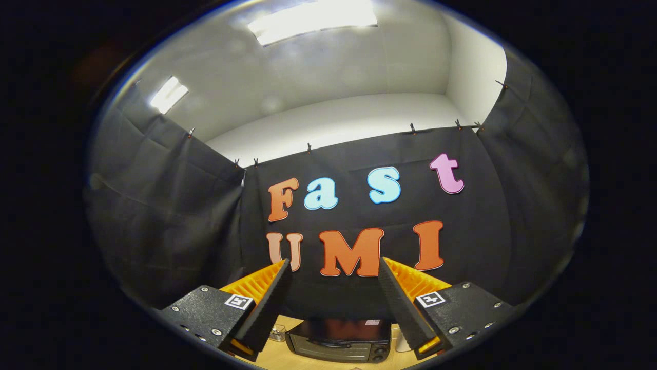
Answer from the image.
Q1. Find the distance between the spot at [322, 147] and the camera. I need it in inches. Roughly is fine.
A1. The z-distance from the camera to the spot at [322, 147] is 45 inches.

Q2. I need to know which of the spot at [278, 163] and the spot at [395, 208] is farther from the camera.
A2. Ranking the spot at [278, 163] and the spot at [395, 208] by depth, the farther comes out as the spot at [278, 163].

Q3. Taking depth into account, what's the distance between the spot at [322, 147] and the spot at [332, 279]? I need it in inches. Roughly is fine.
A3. The spot at [322, 147] and the spot at [332, 279] sit about 38 inches from each other.

